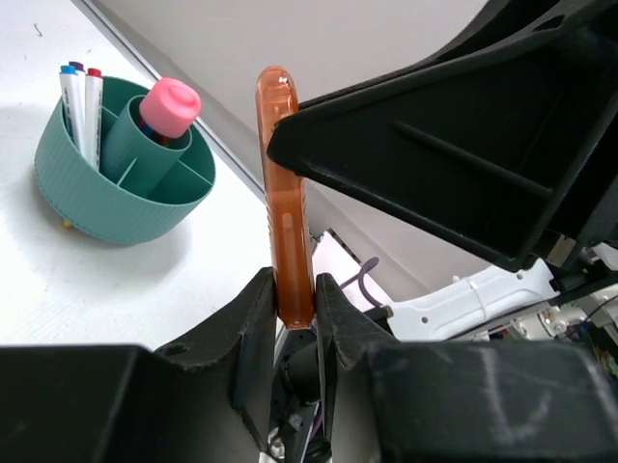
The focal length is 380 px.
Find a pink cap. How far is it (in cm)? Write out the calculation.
Position in the image: (170, 106)
Opposite edges: (153, 129), (186, 86)
Span in pixels = √((186 − 153)² + (129 − 86)²) = 54 px
Actual span ≈ 4.7 cm
Depth = focal length × actual span ÷ span in pixels = 380 × 4.7 ÷ 54 = 33.1 cm
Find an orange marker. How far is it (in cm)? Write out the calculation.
Position in the image: (275, 95)
Opposite edges: (273, 66), (296, 329)
Span in pixels = √((296 − 273)² + (329 − 66)²) = 264 px
Actual span ≈ 8.2 cm
Depth = focal length × actual span ÷ span in pixels = 380 × 8.2 ÷ 264 = 11.8 cm
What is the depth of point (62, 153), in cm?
29.9
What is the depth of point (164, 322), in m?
0.38
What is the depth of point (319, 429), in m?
0.45
